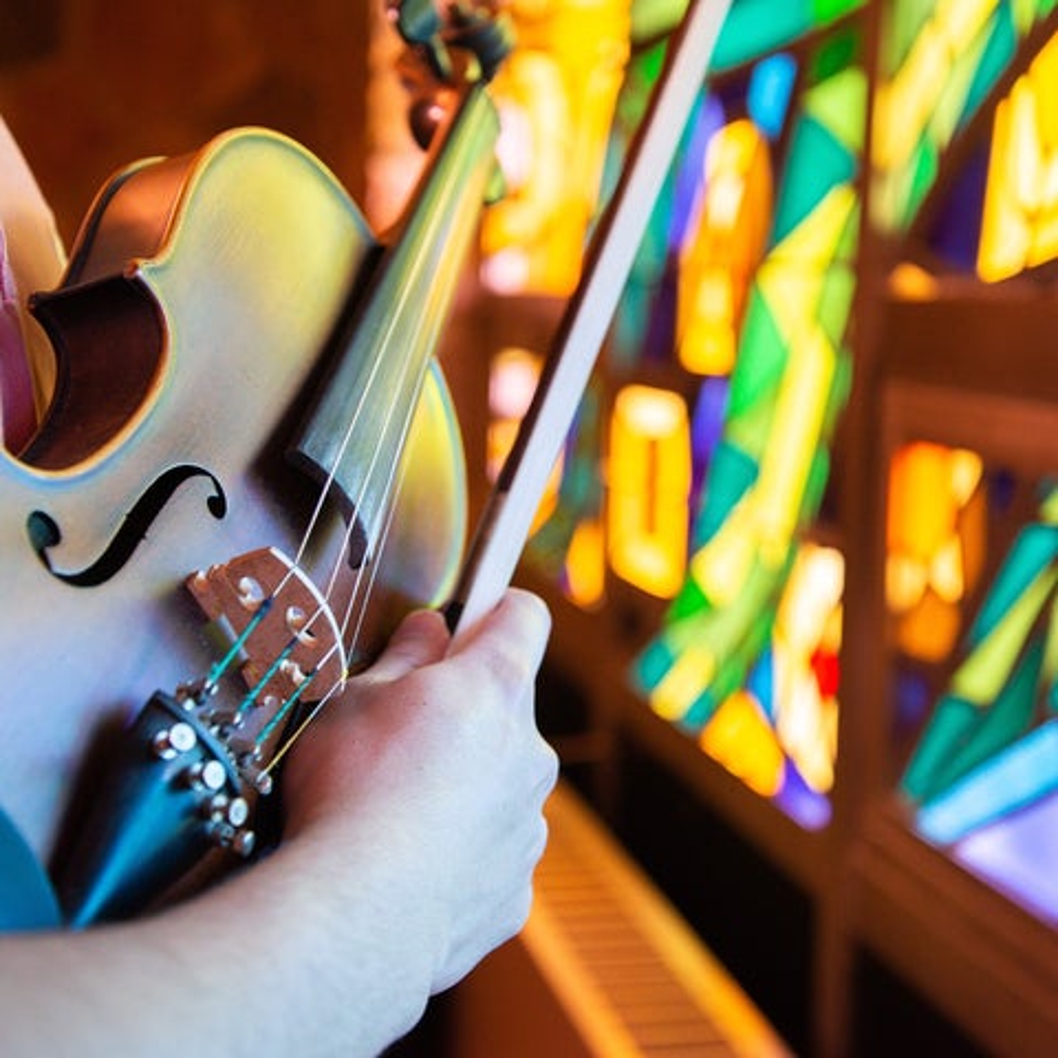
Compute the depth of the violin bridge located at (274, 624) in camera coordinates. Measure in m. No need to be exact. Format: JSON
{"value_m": 0.57}

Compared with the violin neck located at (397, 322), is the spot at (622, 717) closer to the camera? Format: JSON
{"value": false}

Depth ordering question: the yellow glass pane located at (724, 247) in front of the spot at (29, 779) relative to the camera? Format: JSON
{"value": false}

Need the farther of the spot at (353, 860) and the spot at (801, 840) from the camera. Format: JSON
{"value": "spot at (801, 840)"}

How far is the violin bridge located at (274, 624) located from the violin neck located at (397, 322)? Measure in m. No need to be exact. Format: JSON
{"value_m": 0.14}

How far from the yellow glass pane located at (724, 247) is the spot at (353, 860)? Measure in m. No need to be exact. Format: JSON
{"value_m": 1.09}

